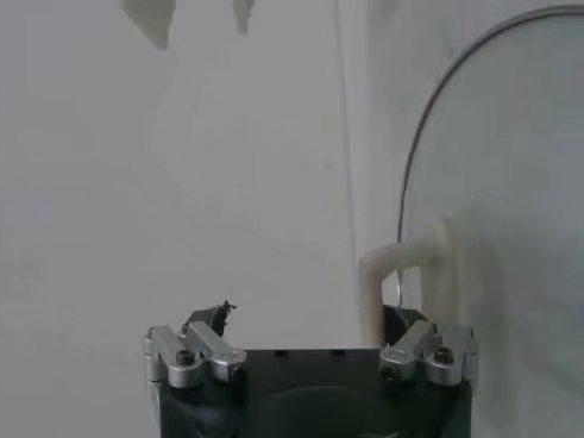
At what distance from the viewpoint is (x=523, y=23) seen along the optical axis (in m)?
0.180

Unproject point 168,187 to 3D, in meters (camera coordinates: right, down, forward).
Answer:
(-0.169, -0.043, 0.529)

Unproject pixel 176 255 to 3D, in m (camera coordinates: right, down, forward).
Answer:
(-0.158, 0.050, 0.531)

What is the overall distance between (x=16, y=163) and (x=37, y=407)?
1.104 ft

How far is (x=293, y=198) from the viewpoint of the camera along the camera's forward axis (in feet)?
1.770

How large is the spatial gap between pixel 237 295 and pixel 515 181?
0.410 metres

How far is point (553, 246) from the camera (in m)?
0.172

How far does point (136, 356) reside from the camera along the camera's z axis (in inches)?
20.90

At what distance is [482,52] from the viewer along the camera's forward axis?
0.213 meters

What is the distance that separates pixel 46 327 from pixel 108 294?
0.319 feet

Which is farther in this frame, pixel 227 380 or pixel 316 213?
pixel 316 213

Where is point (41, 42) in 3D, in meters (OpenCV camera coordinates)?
(-0.338, -0.237, 0.514)

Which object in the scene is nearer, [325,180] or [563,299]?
[563,299]

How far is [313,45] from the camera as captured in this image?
1.745 feet

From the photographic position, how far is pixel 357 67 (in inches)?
17.97

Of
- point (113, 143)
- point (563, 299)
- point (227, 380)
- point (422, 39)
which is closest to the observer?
point (227, 380)

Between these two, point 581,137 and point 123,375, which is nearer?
point 581,137

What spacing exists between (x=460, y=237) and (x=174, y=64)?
0.438m

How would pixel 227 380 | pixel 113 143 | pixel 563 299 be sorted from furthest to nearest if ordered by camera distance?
pixel 113 143, pixel 563 299, pixel 227 380

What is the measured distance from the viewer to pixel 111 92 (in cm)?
52.2

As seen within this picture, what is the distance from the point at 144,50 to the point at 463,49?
1.442ft

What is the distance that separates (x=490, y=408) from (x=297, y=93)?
0.429 metres

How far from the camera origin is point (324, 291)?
54.6 cm
